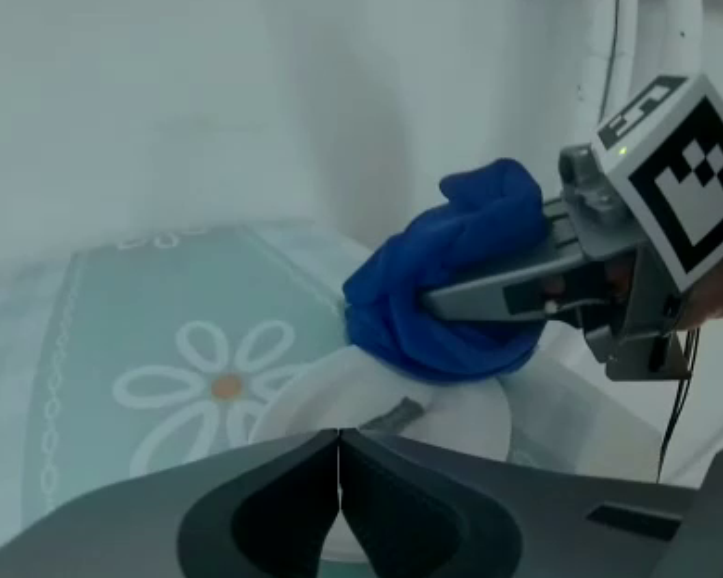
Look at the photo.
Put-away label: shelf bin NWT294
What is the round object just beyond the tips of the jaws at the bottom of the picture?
A white plate

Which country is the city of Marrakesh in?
Morocco

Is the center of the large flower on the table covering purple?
No, the center of the large flower is orange.

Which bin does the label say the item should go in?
It should go in shelf bin NWT294.

Let me know the depth of the point at <193, 291>.
Approximately 25.7 cm

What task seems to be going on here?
A gripper seems to be using a cloth to wipe a plate.

